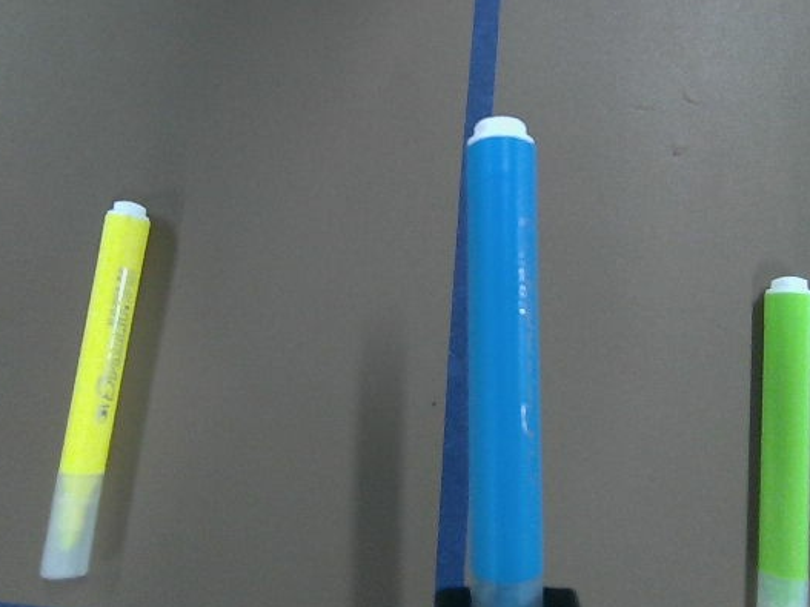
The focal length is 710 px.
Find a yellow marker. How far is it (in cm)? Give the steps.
Position in the image: (102, 354)
Endpoints: (62, 578), (130, 203)
Size in pixels = √((130 − 62)² + (578 − 203)²) = 381 px
Actual size ≈ 13.5 cm
Depth = focal length × actual size ÷ size in pixels = 710 × 13.5 ÷ 381 = 25.2 cm
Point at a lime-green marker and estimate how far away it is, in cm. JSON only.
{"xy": [789, 432], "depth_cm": 23.3}
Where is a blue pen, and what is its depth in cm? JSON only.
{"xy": [500, 371], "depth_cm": 14.6}
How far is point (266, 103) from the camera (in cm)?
28.1
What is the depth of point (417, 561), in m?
0.247
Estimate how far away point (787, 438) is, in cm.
23.2
